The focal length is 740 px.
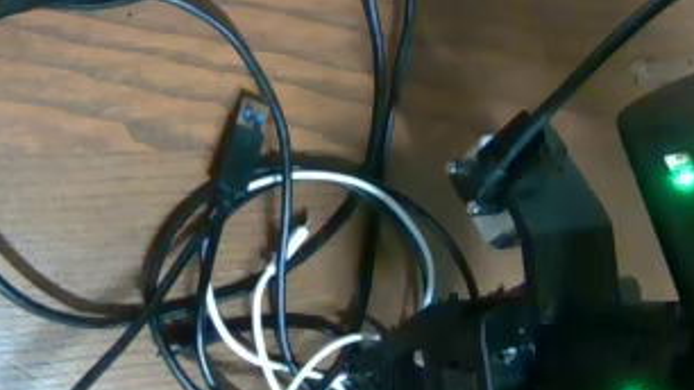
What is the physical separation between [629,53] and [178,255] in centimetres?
30.1

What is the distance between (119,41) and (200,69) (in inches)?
1.41

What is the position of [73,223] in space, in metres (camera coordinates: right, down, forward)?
(-0.105, 0.011, 0.273)

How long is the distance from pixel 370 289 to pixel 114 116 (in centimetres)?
14.7

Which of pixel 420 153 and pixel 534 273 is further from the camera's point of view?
pixel 420 153

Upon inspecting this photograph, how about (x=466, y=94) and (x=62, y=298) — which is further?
(x=466, y=94)

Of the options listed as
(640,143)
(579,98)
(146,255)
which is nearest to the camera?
(640,143)

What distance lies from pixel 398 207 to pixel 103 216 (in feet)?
0.453

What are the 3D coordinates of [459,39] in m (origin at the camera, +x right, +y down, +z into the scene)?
(0.055, -0.078, 0.377)

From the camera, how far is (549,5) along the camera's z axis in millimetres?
413

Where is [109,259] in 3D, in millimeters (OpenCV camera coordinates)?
(-94, 25, 282)

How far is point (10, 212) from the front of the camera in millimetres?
259

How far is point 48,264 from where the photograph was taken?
0.882ft

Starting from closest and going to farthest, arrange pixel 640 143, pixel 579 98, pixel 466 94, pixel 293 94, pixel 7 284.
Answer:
pixel 640 143, pixel 7 284, pixel 293 94, pixel 466 94, pixel 579 98

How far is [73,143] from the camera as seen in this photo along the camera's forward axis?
270mm

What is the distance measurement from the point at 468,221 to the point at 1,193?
0.232 meters

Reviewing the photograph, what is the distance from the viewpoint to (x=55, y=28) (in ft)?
0.862

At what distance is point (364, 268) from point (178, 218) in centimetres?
9.9

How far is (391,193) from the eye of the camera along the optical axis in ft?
1.149

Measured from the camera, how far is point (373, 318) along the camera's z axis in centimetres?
36.1

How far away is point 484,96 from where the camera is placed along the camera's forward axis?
391mm

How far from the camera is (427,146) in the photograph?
1.218ft

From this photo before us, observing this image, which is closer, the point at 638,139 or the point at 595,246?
the point at 638,139
